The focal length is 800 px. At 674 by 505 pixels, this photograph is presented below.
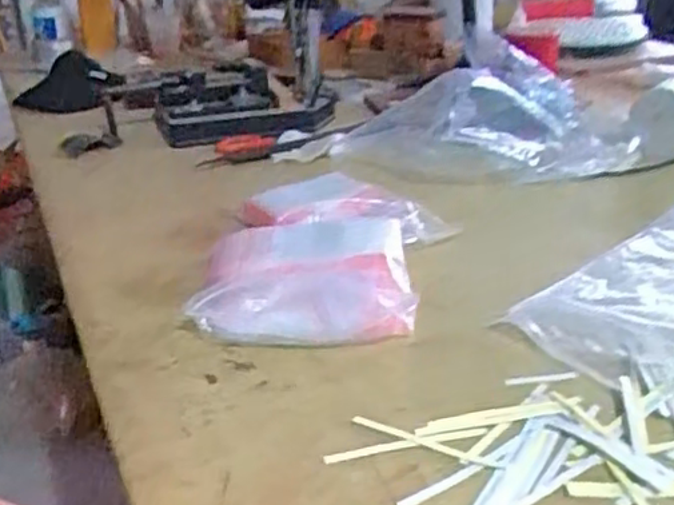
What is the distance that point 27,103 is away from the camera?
1.202 meters

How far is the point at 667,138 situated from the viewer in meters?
0.894

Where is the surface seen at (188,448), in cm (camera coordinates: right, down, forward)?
(-8.9, 11.8, 47.9)

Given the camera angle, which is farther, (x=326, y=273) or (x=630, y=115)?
(x=630, y=115)

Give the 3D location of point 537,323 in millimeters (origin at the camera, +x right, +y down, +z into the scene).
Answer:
(138, 49, 554)

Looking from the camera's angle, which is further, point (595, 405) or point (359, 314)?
point (359, 314)

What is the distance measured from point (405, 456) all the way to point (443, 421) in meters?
0.040

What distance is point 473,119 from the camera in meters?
0.782

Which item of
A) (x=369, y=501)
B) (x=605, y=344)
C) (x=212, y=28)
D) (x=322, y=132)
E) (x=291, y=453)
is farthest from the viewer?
(x=212, y=28)

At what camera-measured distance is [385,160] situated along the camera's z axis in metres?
0.869

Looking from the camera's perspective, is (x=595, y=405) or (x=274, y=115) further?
(x=274, y=115)

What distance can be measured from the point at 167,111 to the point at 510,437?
70.5cm

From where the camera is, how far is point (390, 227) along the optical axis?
65.8 cm

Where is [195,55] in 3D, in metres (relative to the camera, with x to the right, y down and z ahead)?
(-0.259, -0.361, 1.467)

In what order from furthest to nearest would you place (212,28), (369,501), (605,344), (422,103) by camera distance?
(212,28) → (422,103) → (605,344) → (369,501)

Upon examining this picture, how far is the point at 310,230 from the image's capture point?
0.665 metres

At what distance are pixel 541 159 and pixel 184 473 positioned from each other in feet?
1.767

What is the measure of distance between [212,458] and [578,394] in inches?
8.92

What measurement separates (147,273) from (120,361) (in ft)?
0.513

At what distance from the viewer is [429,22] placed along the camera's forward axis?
3.984 ft

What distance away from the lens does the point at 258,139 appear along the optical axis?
38.96 inches

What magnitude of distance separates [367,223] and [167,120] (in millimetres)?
464

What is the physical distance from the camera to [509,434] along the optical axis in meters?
0.463
